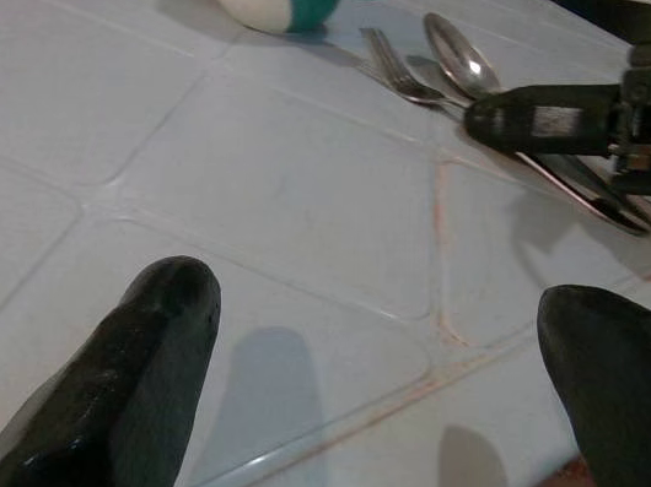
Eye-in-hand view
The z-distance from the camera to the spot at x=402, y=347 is 5.5 inches.
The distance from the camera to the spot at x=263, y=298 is 5.5 inches.
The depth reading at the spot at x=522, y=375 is 5.4 inches.
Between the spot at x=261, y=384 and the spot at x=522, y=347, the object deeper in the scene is the spot at x=522, y=347.
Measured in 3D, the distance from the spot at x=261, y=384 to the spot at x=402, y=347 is 1.6 inches.
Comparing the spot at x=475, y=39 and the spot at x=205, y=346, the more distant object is the spot at x=475, y=39.
